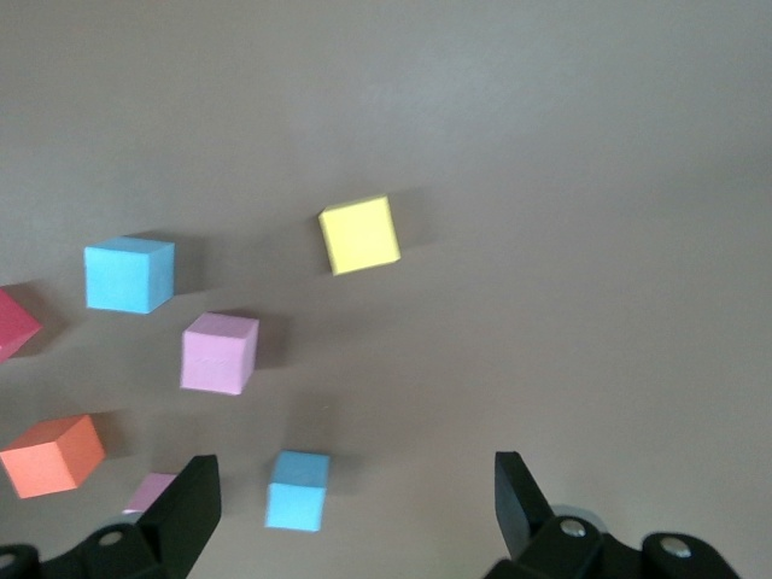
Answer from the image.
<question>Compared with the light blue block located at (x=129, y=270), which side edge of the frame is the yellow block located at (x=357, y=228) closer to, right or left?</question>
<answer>Right.</answer>
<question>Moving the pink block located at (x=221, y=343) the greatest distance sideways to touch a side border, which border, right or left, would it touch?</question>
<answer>Right.</answer>
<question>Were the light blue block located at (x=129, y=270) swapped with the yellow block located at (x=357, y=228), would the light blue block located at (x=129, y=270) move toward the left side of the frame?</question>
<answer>No.</answer>
